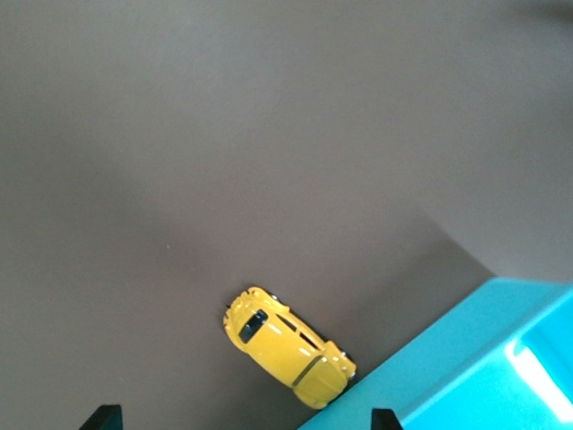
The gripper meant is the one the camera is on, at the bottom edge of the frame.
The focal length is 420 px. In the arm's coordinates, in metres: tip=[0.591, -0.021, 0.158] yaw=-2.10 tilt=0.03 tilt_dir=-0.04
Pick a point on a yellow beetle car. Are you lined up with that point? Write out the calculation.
Yellow beetle car: pixel (261, 326)
Going straight down, the gripper lands at: (263, 328)
Gap right in the picture ≈ -0.001 m
Gap up in the picture ≈ 0.002 m
Picture right, in the arm's axes = (cos(yaw), sin(yaw)) = (cos(-2.10), sin(-2.10)) = (-0.505, -0.863)
Picture up, in the arm's axes = (-sin(yaw), cos(yaw)) = (0.863, -0.505)
Move = gap right × picture right + gap up × picture up = -0.001 × (-0.505, -0.863) + 0.002 × (0.863, -0.505) = (0.002, 0.000) m
New position = tip + move = (0.591, -0.021) + (0.002, 0.000) = (0.593, -0.021) m
Distance to move = √(0.002² + 0.000²) = 0.002 m
Lined up (within 0.02 m)? 0.002 < 0.02, so yes
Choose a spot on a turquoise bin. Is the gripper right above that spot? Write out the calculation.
Turquoise bin: pixel (507, 392)
Going straight down, the gripper lands at: (263, 328)
Gap right in the picture ≈ 0.193 m
Gap up in the picture ≈ -0.062 m
Picture right, in the arm's axes = (cos(yaw), sin(yaw)) = (cos(-2.10), sin(-2.10)) = (-0.505, -0.863)
Picture up, in the arm's axes = (-sin(yaw), cos(yaw)) = (0.863, -0.505)
Move = gap right × picture right + gap up × picture up = 0.193 × (-0.505, -0.863) + (-0.062) × (0.863, -0.505) = (-0.151, -0.135) m
New position = tip + move = (0.591, -0.021) + (-0.151, -0.135) = (0.440, -0.156) m
Distance to move = √((-0.151)² + (-0.135)²) = 0.203 m
Lined up (within 0.02 m)? 0.203 ≥ 0.02, so no
